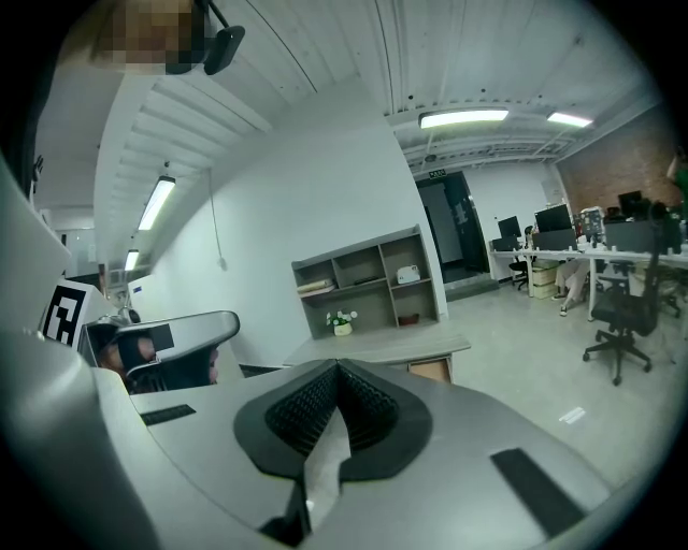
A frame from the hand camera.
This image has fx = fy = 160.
**Depth of the small flower pot at (x=342, y=321) from the viewer? I need it in centimetres. Answer in a sentence.**
The camera is 108cm from the small flower pot at (x=342, y=321).

**Estimate how far point (x=438, y=216) lies from the small flower pot at (x=342, y=321) in the physical scene. I need it in centimetres. Answer in a sentence.**
They're about 392cm apart.

**Give me the depth of point (x=487, y=212). I need it in centimetres. Answer in a sentence.**
It's 261cm away.

**Point (x=438, y=216): more than 170cm from the lens or not? True or false?**
true

